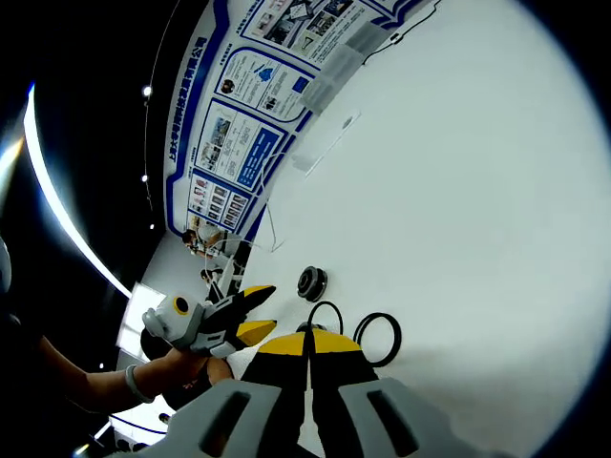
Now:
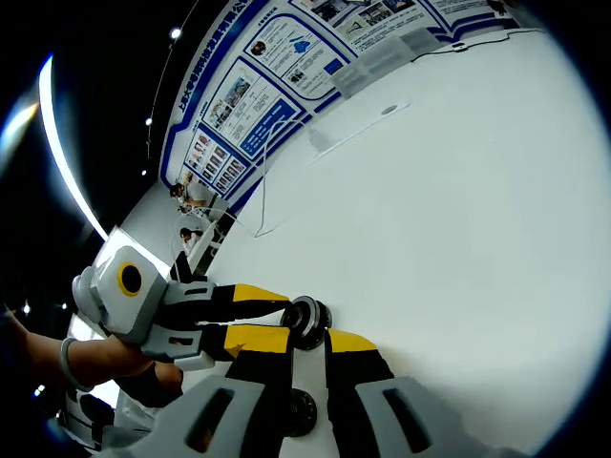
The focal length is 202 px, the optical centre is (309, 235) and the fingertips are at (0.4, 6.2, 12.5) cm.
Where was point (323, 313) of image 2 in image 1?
[320, 274]
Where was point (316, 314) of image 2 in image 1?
[316, 275]
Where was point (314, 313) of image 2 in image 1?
[315, 275]
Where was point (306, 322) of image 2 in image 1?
[312, 280]
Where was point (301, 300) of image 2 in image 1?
[308, 269]
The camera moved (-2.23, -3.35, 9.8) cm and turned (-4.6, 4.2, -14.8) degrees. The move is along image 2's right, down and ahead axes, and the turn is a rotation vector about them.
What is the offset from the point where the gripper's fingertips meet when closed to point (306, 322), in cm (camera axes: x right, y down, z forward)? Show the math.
Same point in image 1: (312, 280)
Lens distortion: too large to triangulate
Depth ≈ 13.6 cm
Right of the camera ≈ -0.2 cm
Down from the camera ≈ 6.3 cm
Offset = (right, down, depth) − fingertips = (-0.2, 6.3, 13.6) − (0.4, 6.2, 12.5) = (-0.6, 0.1, 1.1) cm
Between the fingers? maybe
